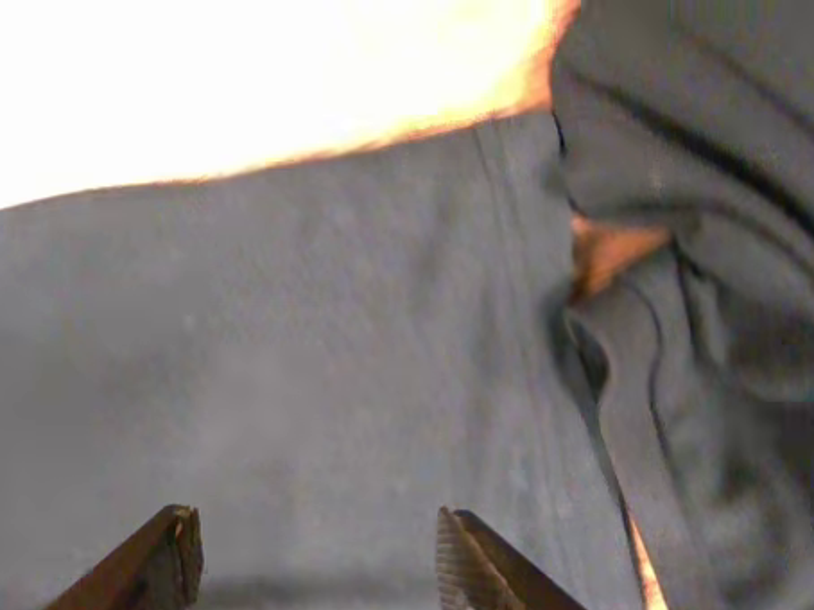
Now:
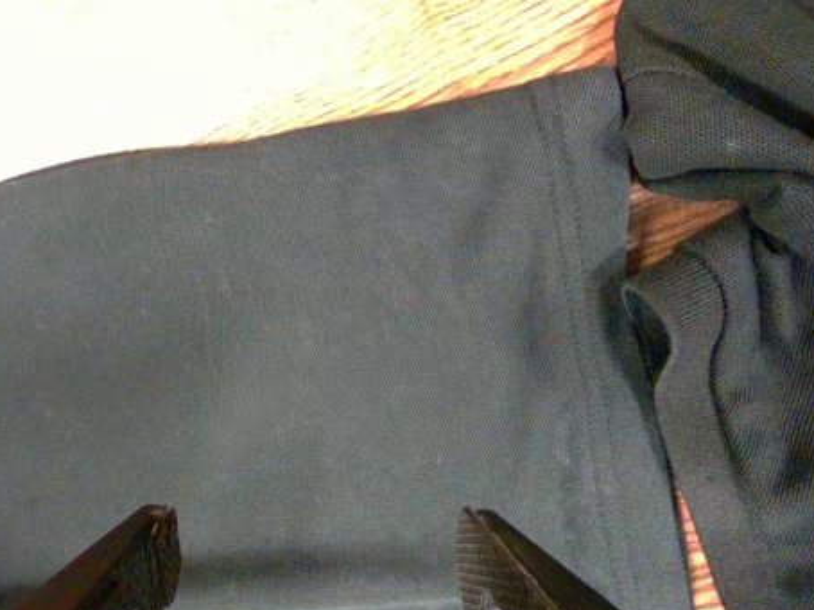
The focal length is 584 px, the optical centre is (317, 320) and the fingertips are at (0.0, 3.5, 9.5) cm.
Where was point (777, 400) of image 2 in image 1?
[710, 418]
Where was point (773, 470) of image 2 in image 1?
[711, 486]
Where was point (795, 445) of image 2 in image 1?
[728, 461]
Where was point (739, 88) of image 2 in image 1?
[663, 130]
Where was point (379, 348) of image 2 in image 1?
[343, 377]
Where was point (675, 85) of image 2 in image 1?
[606, 127]
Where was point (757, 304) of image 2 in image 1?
[688, 328]
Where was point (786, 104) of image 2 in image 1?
[704, 145]
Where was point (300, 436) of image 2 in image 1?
[267, 467]
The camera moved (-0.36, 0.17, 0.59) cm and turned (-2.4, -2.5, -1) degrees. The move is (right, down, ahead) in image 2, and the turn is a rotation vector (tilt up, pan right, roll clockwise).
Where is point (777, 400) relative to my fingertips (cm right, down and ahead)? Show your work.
Same point in image 1: (710, 418)
Lens distortion: small
With the camera's turn undone = (710, 418) rotated by (2.4, 2.5, 1) degrees = (744, 403)
Shift in x = 744 - 777 = -33 px
Pixels from centre = 744 - 317 = 427 px
Depth = (focal length × move right - pixels from centre × move ahead) / shift = (584 × (-0.36) - 427 × 0.59) / (-33) = (-210.24 - 251.93) / (-33) = -462.17 / (-33) = 14.0 cm
Right of the camera ≈ 11.2 cm
Down from the camera ≈ 1.9 cm
Offset = (right, down, depth) - fingertips = (11.2, 1.9, 14.0) - (0.0, 3.5, 9.5) = (11.2, -1.6, 4.5) cm
Between the fingers? no
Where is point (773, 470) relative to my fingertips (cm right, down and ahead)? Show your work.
Same point in image 1: (711, 486)
Lens distortion: small, but there's too little parallax to triangulate reliably
Depth by eye ≈ 14.2 cm
Right of the camera ≈ 11.3 cm
Down from the camera ≈ 3.7 cm
Offset = (right, down, depth) - fingertips = (11.3, 3.7, 14.2) - (0.0, 3.5, 9.5) = (11.3, 0.2, 4.7) cm
Between the fingers? no
